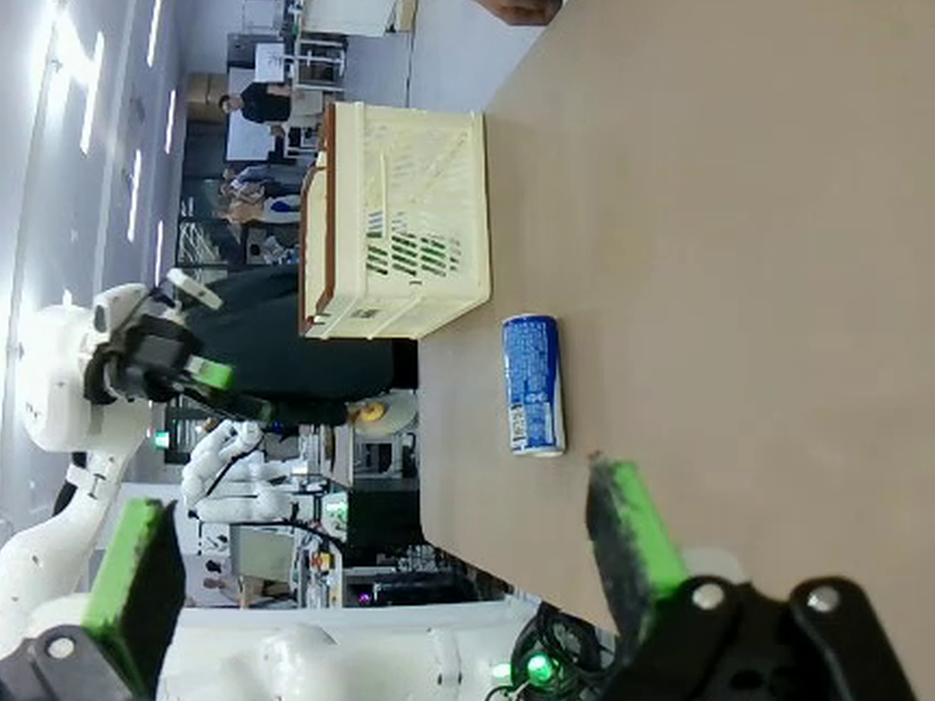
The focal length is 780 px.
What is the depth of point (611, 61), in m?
0.660
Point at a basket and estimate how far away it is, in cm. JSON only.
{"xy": [394, 197], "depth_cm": 95.2}
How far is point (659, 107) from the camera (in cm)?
57.8
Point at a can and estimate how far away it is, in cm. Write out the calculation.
Pixel: (529, 334)
Opposite edges: (529, 314), (536, 455)
Apparent span = sqrt((536 - 529)^2 + (455 - 314)^2) = 141 px
Physical span: about 13.5 cm
Depth = focal length * physical span / apparent span = 780 * 13.5 / 141 = 74.7 cm
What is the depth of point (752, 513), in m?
0.442
